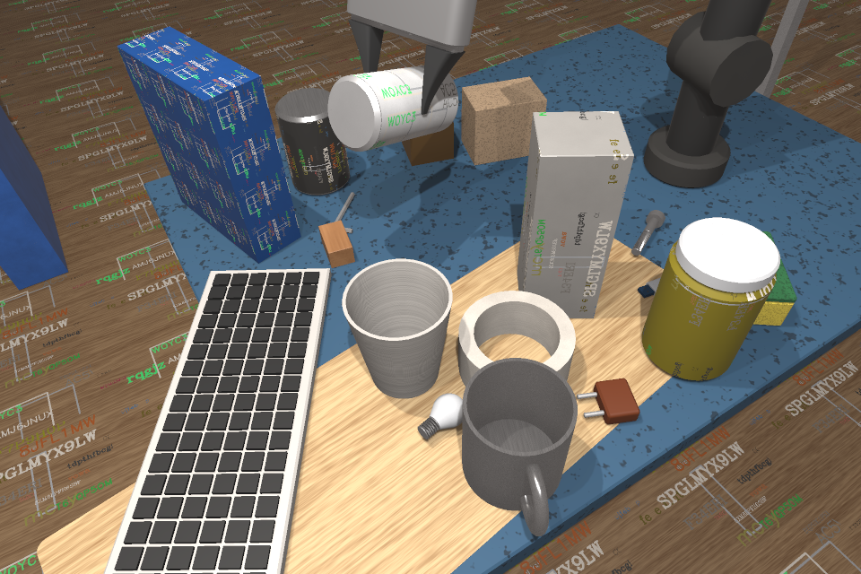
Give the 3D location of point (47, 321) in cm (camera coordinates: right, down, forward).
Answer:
(-93.6, 8.4, 148.2)

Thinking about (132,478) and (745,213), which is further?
(132,478)

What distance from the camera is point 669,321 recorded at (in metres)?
0.520

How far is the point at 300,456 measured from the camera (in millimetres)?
508

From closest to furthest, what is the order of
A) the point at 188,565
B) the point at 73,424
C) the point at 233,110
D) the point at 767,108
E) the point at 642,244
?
the point at 188,565
the point at 233,110
the point at 642,244
the point at 767,108
the point at 73,424

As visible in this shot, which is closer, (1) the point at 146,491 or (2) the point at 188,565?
(2) the point at 188,565

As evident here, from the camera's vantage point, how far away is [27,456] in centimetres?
123.2

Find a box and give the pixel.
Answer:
(500, 118)

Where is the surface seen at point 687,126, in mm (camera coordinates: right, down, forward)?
(301, -189, 711)

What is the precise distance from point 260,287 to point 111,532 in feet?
0.844

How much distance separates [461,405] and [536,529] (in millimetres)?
127

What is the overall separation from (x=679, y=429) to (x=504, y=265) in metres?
0.243

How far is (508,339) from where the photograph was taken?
1.950 ft

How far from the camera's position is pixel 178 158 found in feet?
2.216

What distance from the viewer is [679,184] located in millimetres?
742

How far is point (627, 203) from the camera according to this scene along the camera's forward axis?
2.400 ft

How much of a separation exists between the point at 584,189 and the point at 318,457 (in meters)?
0.314

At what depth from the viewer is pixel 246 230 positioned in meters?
0.645

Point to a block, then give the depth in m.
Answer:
[336, 244], 0.663 m
